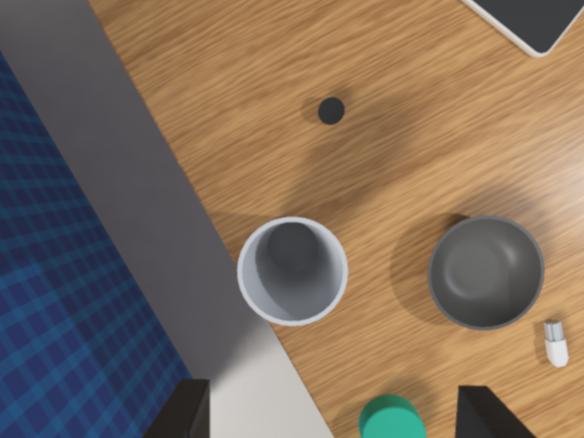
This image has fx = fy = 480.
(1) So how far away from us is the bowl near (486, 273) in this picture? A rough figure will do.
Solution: 42 cm
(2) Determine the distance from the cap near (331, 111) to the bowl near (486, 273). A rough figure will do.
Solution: 19 cm
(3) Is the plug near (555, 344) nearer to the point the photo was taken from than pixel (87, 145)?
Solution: Yes
